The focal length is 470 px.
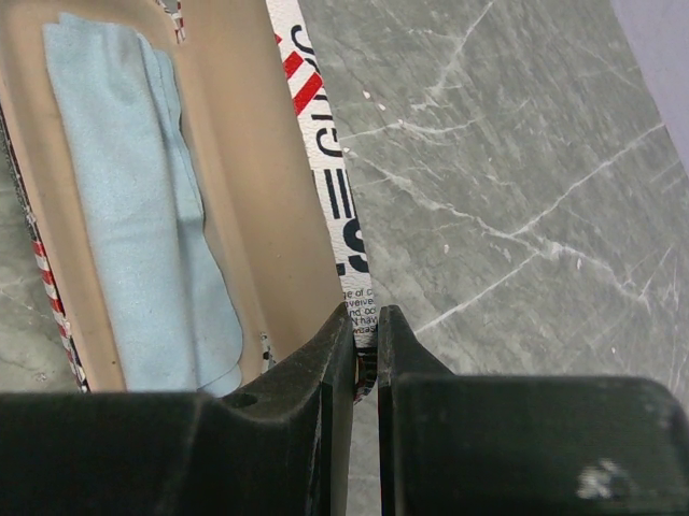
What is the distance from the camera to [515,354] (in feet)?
0.922

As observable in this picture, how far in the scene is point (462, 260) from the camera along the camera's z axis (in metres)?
0.266

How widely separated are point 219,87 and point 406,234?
123 mm

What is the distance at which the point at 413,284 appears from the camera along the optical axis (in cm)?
24.4

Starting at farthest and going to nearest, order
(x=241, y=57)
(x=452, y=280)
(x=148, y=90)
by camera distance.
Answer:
(x=452, y=280), (x=148, y=90), (x=241, y=57)

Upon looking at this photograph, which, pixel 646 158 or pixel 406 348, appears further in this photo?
pixel 646 158

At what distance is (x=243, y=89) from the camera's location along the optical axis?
0.148m

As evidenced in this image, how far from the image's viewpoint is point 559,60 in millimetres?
359

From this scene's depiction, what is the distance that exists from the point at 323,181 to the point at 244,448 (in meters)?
0.089

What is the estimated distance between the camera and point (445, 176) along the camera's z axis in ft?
0.878

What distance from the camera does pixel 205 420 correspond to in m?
0.034

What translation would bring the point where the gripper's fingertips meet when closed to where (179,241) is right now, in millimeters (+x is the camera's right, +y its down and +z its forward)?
(-65, -24, 17)

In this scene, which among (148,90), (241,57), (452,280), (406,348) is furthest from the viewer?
(452,280)

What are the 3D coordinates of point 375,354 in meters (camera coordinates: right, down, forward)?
(0.008, 0.025, 0.123)

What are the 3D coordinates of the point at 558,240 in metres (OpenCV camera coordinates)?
(0.155, -0.013, 0.324)

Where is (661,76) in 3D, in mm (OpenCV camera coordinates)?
(322, -185, 442)

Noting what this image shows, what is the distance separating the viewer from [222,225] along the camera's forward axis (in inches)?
6.88

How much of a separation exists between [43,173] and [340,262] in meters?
0.098

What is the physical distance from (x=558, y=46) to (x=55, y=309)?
15.09 inches

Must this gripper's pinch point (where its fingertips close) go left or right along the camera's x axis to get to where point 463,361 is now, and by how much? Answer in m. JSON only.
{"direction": "right", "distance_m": 0.058}

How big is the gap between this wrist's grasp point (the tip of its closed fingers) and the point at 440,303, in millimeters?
113

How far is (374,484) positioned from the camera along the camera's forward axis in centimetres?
21.5

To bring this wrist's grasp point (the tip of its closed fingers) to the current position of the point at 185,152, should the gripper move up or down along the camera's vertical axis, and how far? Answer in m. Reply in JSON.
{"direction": "up", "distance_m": 0.055}

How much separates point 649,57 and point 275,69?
1.544 ft

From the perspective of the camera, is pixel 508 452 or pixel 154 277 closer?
pixel 508 452

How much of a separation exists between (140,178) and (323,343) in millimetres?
89

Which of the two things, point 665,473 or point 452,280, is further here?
point 452,280
